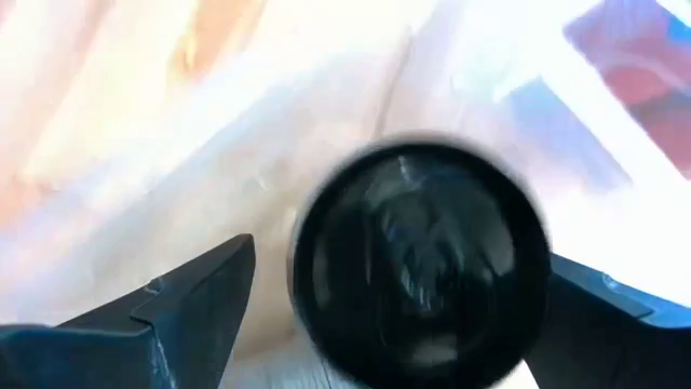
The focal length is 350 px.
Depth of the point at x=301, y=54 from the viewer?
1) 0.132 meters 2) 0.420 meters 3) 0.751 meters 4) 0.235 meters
4
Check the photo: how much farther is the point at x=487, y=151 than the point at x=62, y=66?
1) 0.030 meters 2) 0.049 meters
2
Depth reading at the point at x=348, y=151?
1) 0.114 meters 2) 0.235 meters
2
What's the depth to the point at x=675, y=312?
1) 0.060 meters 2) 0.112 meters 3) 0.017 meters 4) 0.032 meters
1
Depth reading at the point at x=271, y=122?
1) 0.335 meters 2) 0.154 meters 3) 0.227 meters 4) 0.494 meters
3
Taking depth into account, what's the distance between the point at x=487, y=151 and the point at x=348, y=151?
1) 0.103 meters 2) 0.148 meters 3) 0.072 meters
1
